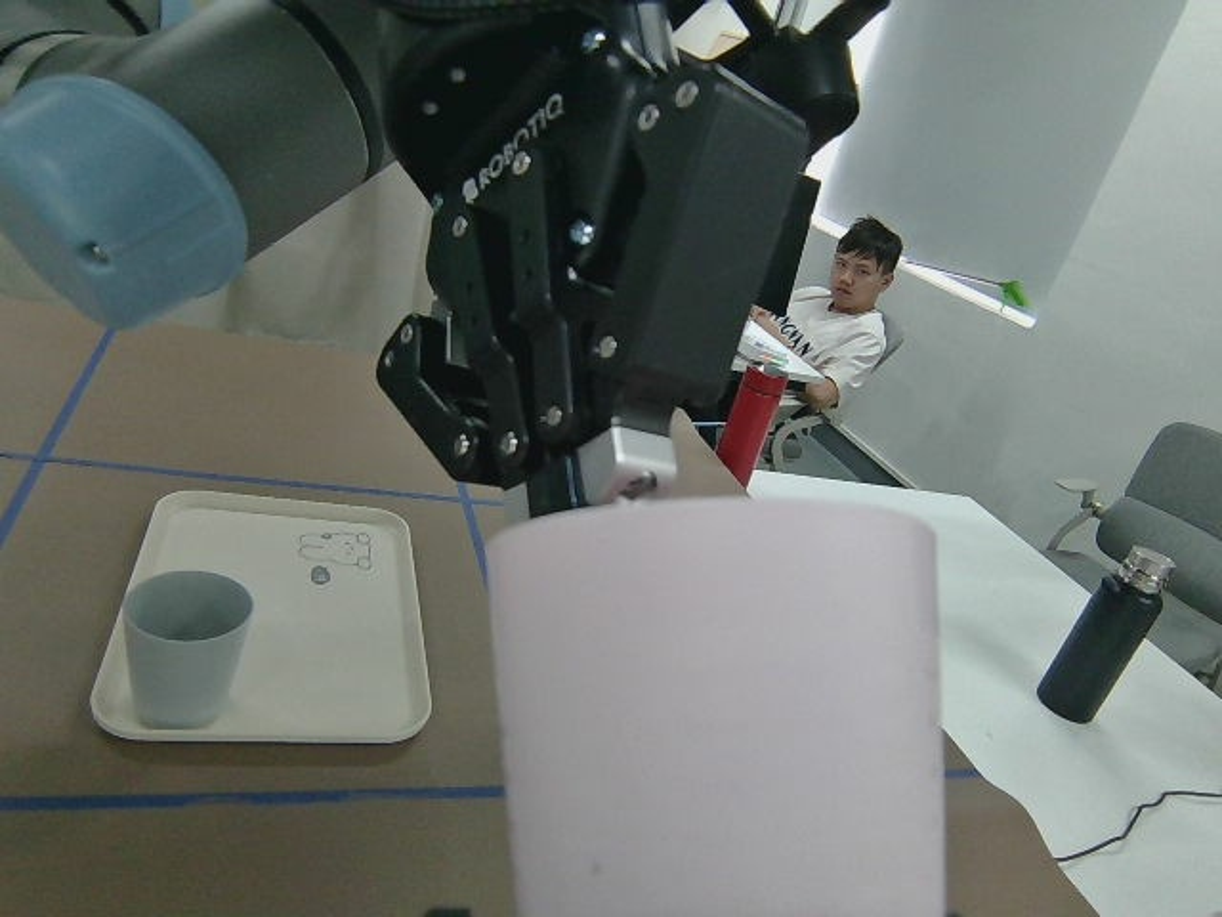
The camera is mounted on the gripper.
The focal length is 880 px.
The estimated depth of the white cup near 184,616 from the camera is 59.6 centimeters.
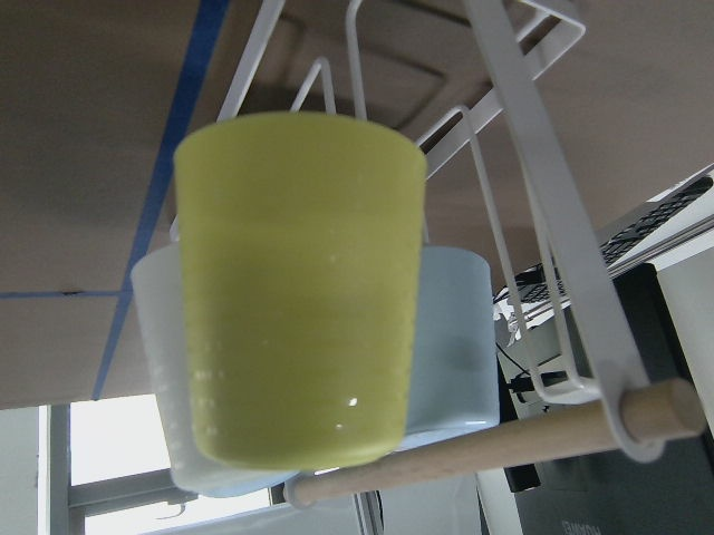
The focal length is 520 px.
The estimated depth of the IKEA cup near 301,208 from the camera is 12.1 centimeters.
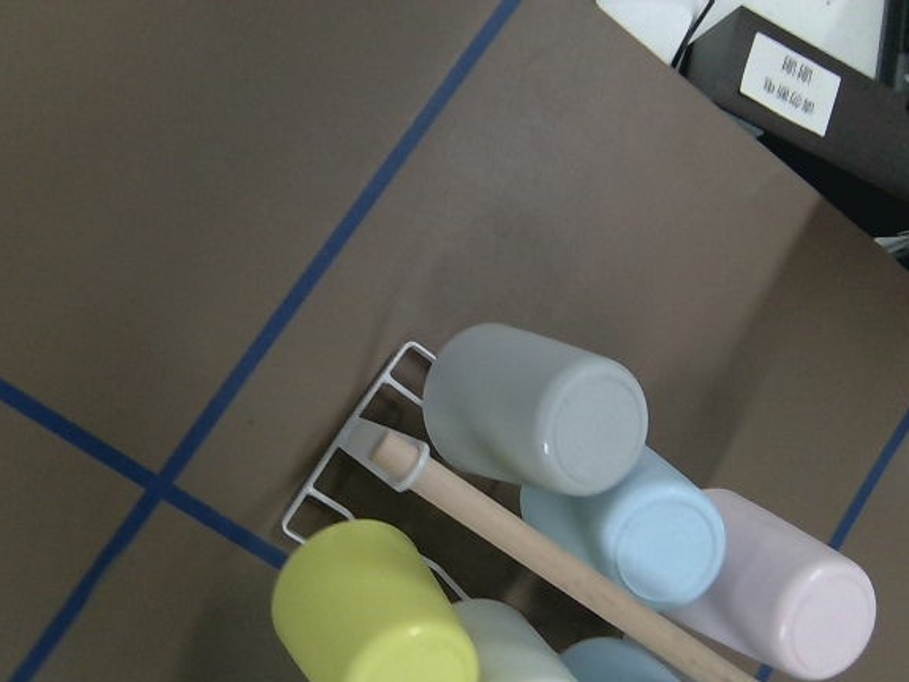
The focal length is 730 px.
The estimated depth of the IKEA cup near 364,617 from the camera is 28.7 centimeters.
